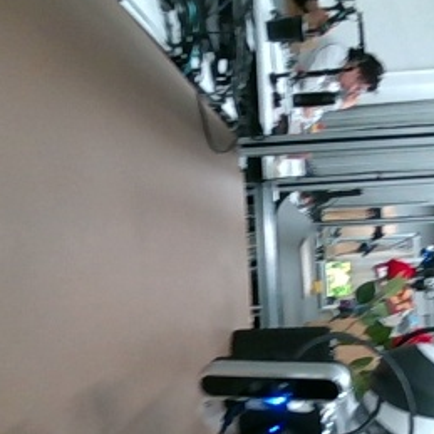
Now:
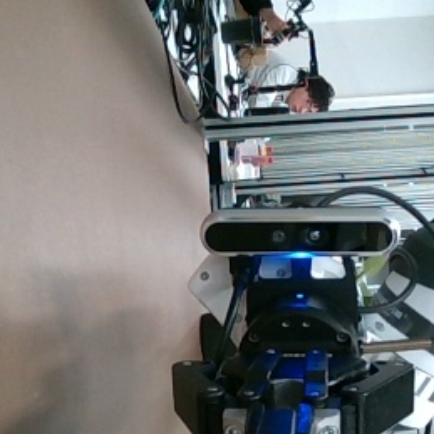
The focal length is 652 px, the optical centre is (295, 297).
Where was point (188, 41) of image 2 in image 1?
[223, 73]
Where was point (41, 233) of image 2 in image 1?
[74, 329]
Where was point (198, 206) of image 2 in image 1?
[232, 225]
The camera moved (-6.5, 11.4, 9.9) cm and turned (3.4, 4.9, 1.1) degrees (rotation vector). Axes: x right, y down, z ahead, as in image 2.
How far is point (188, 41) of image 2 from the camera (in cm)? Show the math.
Same point in image 1: (223, 73)
Lens distortion: small
With the camera's turn undone = (223, 73) rotated by (-3.4, -4.9, -1.1) degrees = (164, 115)
Disparity in y = 115 - 41 = 74 px
Pixels from centre = 115 - 297 = -182 px
Depth = (focal length * move down - pixels from centre * move ahead) / disparity = (652 * 11.4 - (-182) * 9.9) / 74 = (7432.8 - (-1801.8)) / 74 = 9234.6 / 74 = 124.8 cm
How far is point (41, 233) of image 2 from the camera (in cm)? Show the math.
Same point in image 1: (74, 329)
Lens distortion: small
With the camera's turn undone = (74, 329) rotated by (-3.4, -4.9, -1.1) degrees = (10, 375)
Disparity in y = 375 - 233 = 142 px
Pixels from centre = 375 - 297 = 78 px
Depth = (focal length * move down - pixels from centre * move ahead) / disparity = (652 * 11.4 - 78 * 9.9) / 142 = (7432.8 - 772.2) / 142 = 6660.6 / 142 = 46.9 cm
